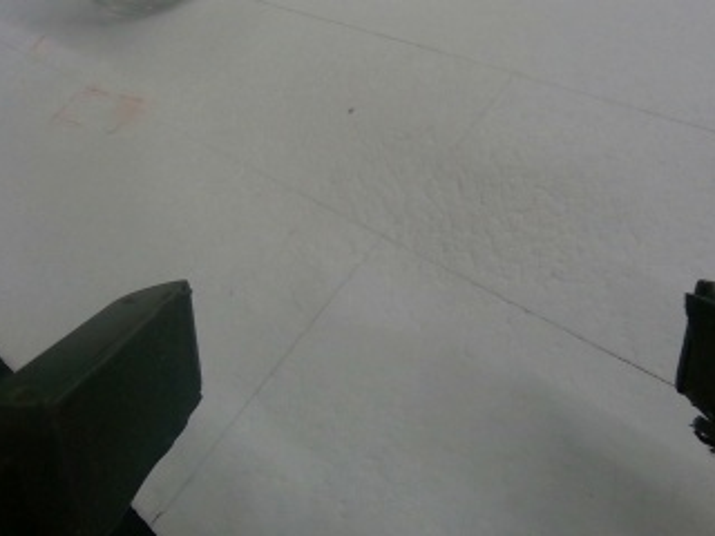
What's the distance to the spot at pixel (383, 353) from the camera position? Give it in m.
roughly 0.15m
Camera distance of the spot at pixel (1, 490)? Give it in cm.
roughly 6cm
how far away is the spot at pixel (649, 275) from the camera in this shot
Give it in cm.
roughly 14cm
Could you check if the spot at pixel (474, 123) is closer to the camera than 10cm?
no
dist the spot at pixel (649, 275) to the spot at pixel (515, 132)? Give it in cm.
roughly 7cm
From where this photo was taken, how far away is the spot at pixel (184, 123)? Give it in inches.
roughly 9in
